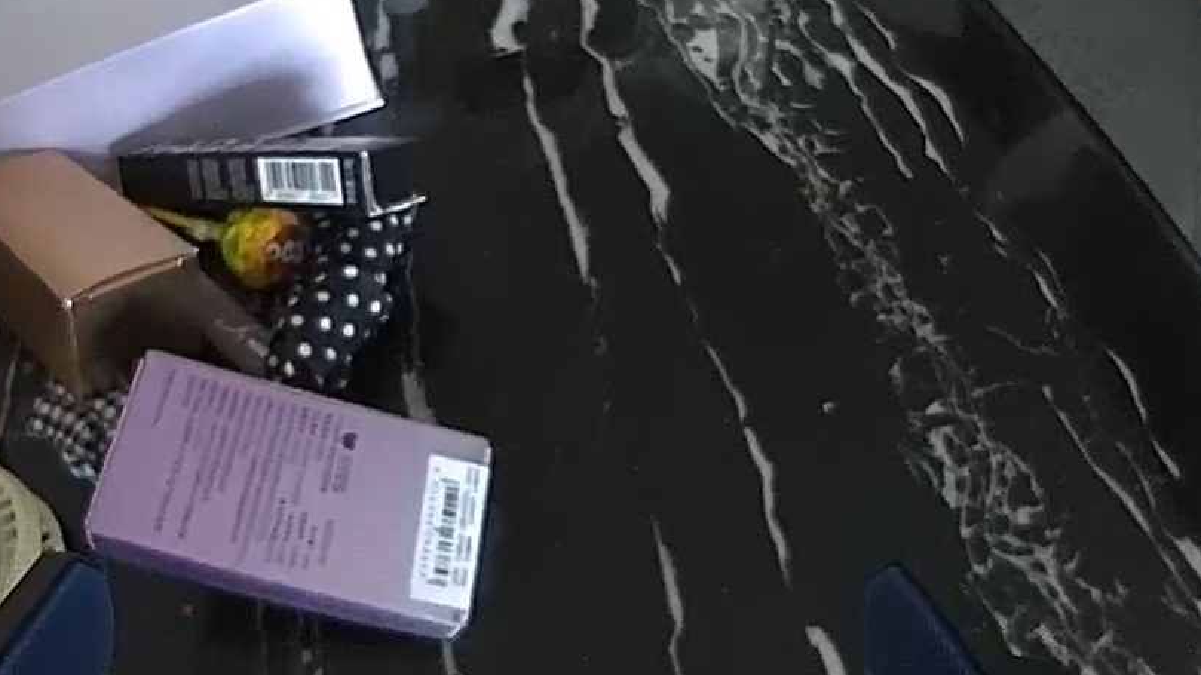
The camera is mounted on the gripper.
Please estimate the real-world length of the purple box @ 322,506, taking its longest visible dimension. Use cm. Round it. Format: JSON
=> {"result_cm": 9}
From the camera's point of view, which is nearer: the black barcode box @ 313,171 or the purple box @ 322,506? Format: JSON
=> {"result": "purple box"}
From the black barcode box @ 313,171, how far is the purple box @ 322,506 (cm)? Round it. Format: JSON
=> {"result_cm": 10}
